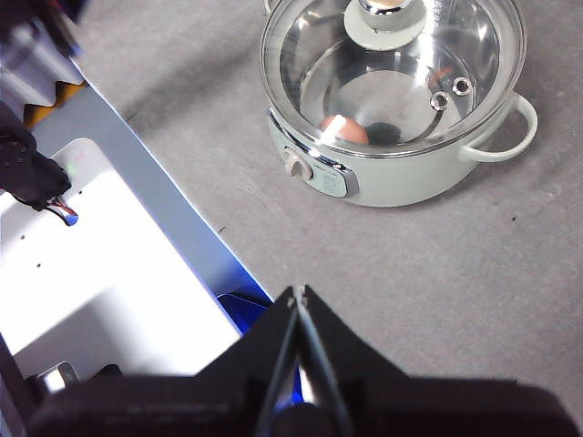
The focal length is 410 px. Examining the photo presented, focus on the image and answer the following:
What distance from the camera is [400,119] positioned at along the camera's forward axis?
0.46 m

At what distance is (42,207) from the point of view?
0.53 meters

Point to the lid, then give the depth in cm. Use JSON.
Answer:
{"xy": [392, 73], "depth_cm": 48.3}

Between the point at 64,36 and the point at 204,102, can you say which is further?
the point at 204,102

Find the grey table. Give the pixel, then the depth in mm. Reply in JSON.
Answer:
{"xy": [438, 282], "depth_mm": 435}

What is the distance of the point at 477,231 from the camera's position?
446 mm

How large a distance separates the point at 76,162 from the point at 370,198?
1.313ft

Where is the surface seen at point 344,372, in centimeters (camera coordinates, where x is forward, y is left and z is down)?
(8.0, -0.9, 3.0)

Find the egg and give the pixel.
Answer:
[343, 129]

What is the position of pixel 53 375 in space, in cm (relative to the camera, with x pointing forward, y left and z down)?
(36.8, 21.9, 14.2)

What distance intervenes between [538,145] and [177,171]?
433 mm

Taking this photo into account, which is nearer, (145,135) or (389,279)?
(389,279)

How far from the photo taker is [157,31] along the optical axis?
24.25 inches

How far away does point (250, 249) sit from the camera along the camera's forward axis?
480 mm

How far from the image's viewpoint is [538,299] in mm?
414

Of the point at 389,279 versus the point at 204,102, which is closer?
the point at 389,279

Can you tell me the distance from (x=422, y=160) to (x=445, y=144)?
2.3 cm

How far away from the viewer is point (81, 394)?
0.05 m

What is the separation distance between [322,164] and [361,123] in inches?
4.78

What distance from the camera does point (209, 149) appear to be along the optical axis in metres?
0.53

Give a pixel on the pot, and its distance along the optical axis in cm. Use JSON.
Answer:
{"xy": [401, 177], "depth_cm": 37.6}
